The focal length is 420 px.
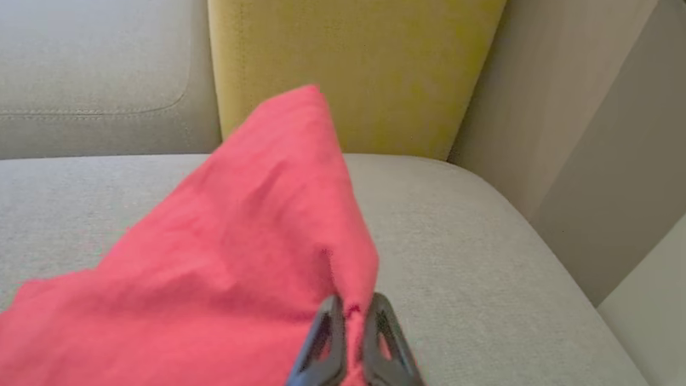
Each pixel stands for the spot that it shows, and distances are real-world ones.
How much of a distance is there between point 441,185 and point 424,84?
0.384ft

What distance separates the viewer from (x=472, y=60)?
47.5 cm

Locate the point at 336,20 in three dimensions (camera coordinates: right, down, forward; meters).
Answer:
(-0.006, -0.163, 0.438)

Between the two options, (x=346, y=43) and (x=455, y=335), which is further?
(x=346, y=43)

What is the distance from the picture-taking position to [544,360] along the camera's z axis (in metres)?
0.26

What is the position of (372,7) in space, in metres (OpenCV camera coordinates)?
(0.028, -0.173, 0.434)

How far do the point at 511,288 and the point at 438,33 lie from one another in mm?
270

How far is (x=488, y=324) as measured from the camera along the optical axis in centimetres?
28.2

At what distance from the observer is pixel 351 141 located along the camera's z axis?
1.690 ft

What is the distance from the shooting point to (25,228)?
12.16 inches

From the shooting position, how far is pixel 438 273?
1.051 feet

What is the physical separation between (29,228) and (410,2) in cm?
38.1

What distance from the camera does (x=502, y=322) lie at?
0.28 meters

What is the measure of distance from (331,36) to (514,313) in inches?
12.36

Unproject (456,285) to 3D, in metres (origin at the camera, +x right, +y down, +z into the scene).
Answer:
(0.086, 0.070, 0.311)

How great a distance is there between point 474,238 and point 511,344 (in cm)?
11.9

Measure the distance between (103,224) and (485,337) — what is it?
0.925 ft

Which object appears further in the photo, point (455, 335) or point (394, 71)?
point (394, 71)

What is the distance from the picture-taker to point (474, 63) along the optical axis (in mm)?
478

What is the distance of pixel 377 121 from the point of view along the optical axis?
502 millimetres
